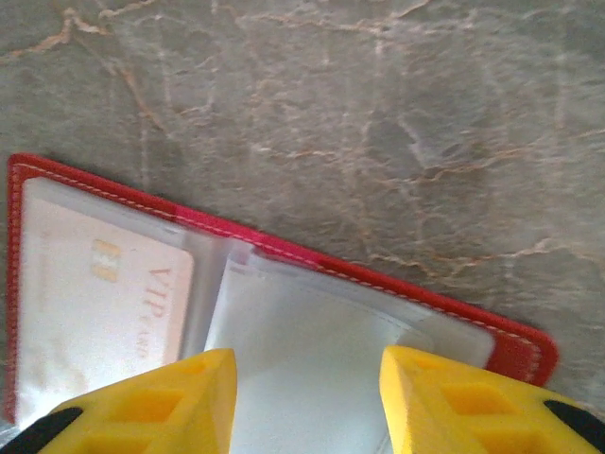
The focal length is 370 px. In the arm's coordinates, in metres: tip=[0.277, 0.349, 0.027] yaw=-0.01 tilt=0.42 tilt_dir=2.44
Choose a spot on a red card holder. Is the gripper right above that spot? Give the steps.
Red card holder: pixel (524, 355)
Going straight down, the gripper lands at: (313, 353)
Offset right in the image ≈ 0.051 m
Offset up in the image ≈ 0.006 m
Image right, in the arm's axes = (cos(yaw), sin(yaw)) = (cos(-0.01), sin(-0.01)) = (1.000, -0.010)
Image up, in the arm's axes = (-sin(yaw), cos(yaw)) = (0.010, 1.000)
Move = offset right × image right + offset up × image up = 0.051 × (1.000, -0.010) + 0.006 × (0.010, 1.000) = (0.051, 0.005) m
Goal = tip + move = (0.277, 0.349) + (0.051, 0.005) = (0.328, 0.354) m
Length of the move = √(0.051² + 0.005²) = 0.051 m
Lined up (within 0.02 m)? 0.051 ≥ 0.02, so no
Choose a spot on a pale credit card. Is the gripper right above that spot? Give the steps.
Pale credit card: pixel (104, 288)
Going straight down, the gripper lands at: (313, 353)
Offset right in the image ≈ -0.060 m
Offset up in the image ≈ 0.014 m
Image right, in the arm's axes = (cos(yaw), sin(yaw)) = (cos(-0.01), sin(-0.01)) = (1.000, -0.010)
Image up, in the arm's axes = (-sin(yaw), cos(yaw)) = (0.010, 1.000)
Move = offset right × image right + offset up × image up = -0.060 × (1.000, -0.010) + 0.014 × (0.010, 1.000) = (-0.060, 0.015) m
Goal = tip + move = (0.277, 0.349) + (-0.060, 0.015) = (0.217, 0.364) m
Length of the move = √((-0.060)² + 0.015²) = 0.062 m
Lined up (within 0.02 m)? 0.062 ≥ 0.02, so no
